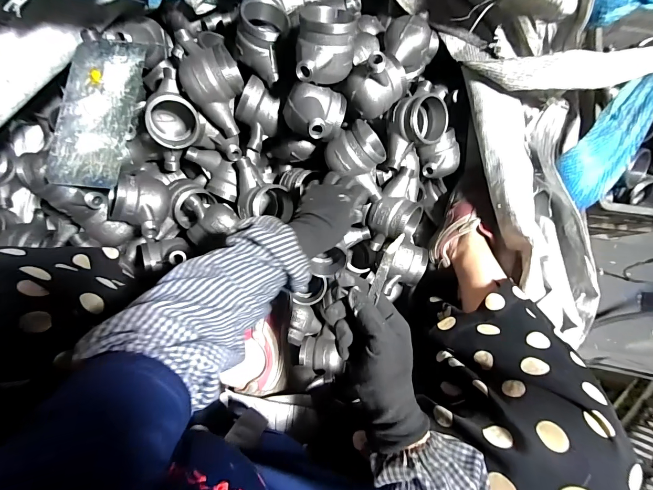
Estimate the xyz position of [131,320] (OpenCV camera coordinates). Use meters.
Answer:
(-0.157, 0.061, 0.263)

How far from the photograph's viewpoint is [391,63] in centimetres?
49.8

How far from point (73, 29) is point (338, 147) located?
17.98 inches

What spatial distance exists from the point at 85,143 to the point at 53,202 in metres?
0.115

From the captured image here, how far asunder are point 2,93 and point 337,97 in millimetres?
474

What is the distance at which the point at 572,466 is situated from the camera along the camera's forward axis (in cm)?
29.0

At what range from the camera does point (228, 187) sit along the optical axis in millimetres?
593

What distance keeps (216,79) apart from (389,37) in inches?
12.77

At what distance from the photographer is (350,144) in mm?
516

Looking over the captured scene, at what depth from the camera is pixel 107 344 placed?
9.65 inches

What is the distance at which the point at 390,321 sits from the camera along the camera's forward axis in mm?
346

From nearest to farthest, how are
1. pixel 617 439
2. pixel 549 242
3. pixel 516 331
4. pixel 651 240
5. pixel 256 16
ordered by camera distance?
pixel 617 439
pixel 516 331
pixel 256 16
pixel 549 242
pixel 651 240

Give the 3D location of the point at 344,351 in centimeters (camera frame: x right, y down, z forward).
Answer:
(1.9, 11.3, 35.0)

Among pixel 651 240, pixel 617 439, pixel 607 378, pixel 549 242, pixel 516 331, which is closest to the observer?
pixel 617 439

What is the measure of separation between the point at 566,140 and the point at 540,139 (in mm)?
108

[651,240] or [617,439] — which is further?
[651,240]

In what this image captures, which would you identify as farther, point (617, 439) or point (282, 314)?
point (282, 314)

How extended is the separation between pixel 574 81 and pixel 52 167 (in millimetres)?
820

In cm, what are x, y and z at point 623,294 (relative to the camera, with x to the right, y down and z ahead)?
(83.5, 13.9, 92.5)

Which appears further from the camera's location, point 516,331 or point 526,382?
point 516,331

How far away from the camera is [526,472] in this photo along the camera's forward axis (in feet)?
0.988

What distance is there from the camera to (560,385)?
0.336 m

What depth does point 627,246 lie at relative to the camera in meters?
0.922
